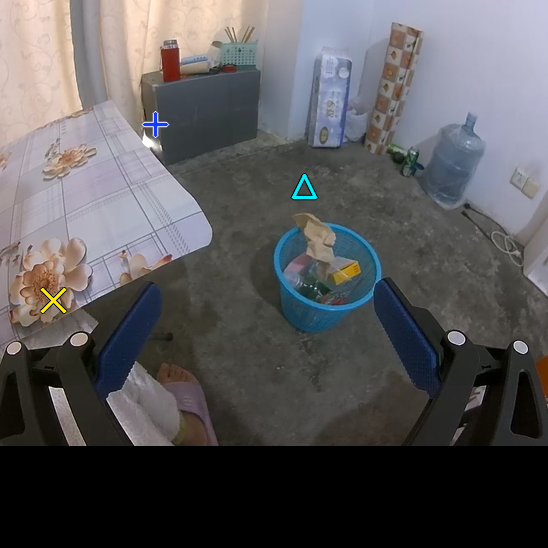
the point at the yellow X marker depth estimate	178 millimetres
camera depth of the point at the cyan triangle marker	1130 millimetres
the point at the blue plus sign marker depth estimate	1039 millimetres
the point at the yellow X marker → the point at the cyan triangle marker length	1039 millimetres
